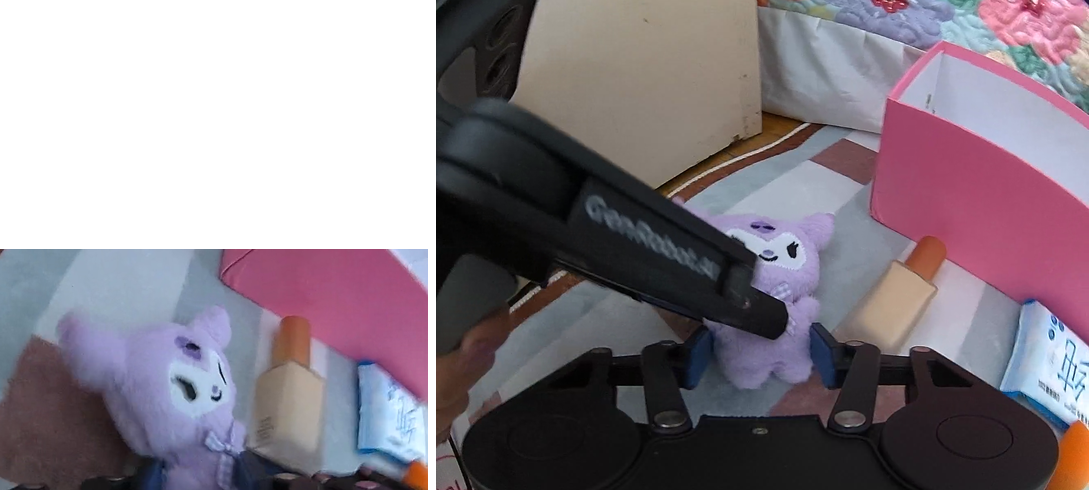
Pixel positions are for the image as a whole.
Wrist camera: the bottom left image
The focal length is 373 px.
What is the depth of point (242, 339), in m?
0.245
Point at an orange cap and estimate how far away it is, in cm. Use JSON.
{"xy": [294, 341], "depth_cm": 23.9}
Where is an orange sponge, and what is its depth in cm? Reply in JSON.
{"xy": [419, 473], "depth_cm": 28.0}
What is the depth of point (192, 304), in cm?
23.1
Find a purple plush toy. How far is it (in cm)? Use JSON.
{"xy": [178, 396], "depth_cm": 13.9}
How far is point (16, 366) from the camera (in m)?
0.157
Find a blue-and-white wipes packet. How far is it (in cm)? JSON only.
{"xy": [387, 416], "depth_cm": 28.0}
